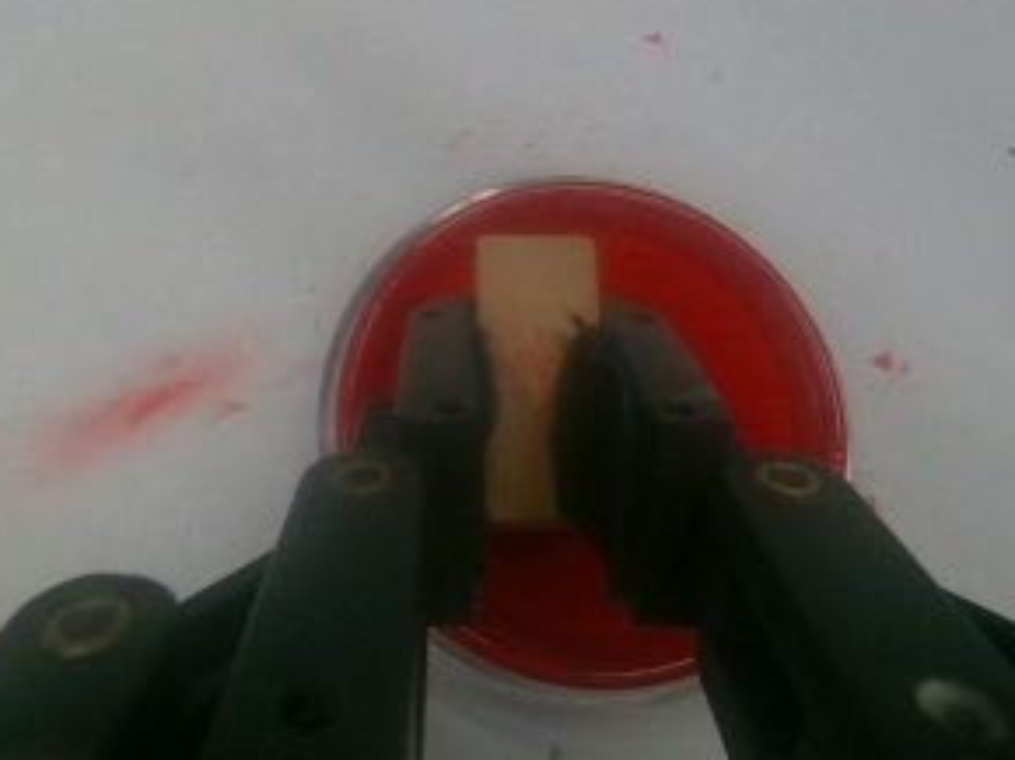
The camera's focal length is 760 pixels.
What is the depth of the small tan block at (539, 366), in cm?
9.1
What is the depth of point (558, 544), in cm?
9.0
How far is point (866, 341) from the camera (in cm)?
13.5
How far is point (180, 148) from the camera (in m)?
0.14
